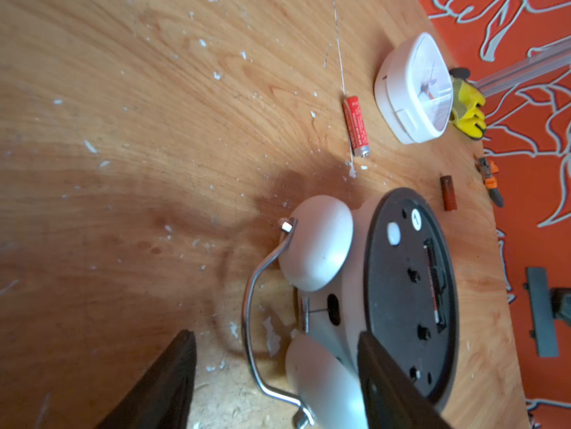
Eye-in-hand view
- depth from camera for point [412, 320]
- Roughly 5.2 in
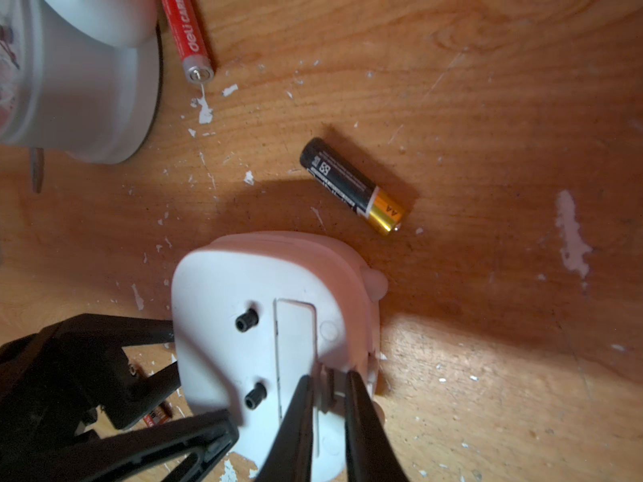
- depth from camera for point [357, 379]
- Roughly 3.5 in
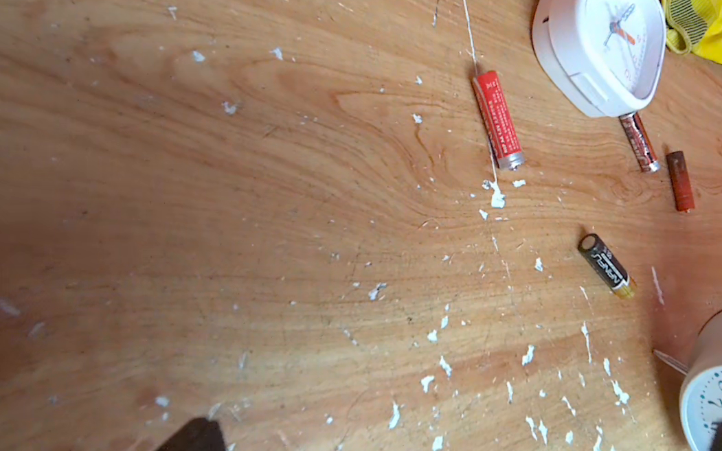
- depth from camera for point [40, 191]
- Roughly 5.7 in
